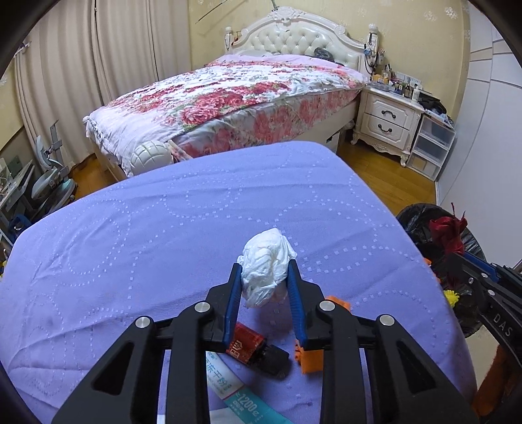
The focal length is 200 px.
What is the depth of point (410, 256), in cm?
15.7
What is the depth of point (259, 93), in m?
0.577
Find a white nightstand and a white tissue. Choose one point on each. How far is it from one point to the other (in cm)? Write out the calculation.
White nightstand: at (388, 118), depth ≈ 120.4 cm
White tissue: at (265, 258), depth ≈ 11.0 cm
Offset in the image plane ≈ 127.7 cm
Depth offset = 120.4 − 11.0 = 109.4 cm
Straight-line distance = √(offset in the image plane² + depth offset²) = √(127.7² + 109.4²) = 168.2 cm
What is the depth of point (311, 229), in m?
0.187
